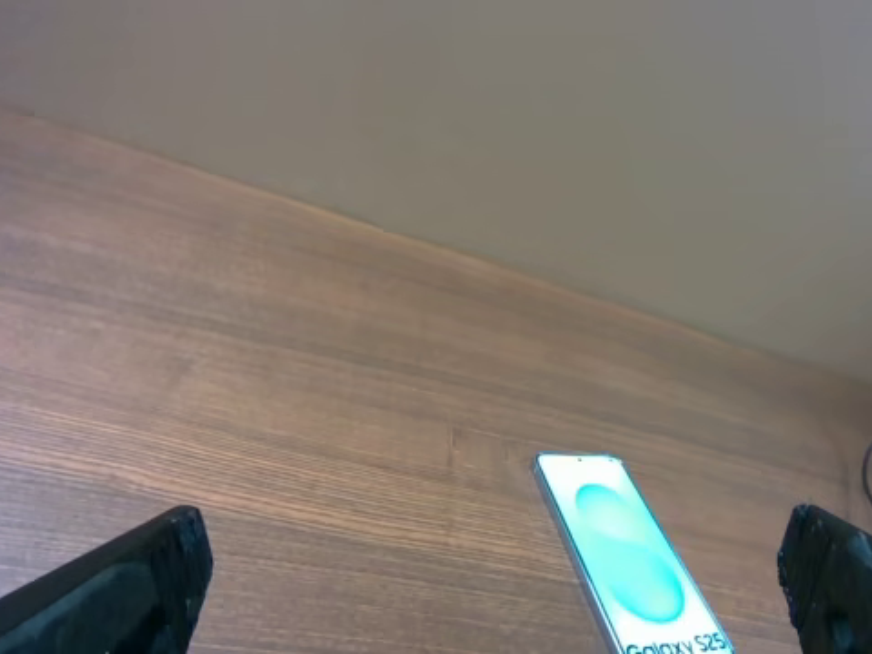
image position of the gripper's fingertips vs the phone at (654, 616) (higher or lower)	higher
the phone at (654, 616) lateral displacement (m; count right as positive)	0.082
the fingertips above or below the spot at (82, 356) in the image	below
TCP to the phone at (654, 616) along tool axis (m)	0.142
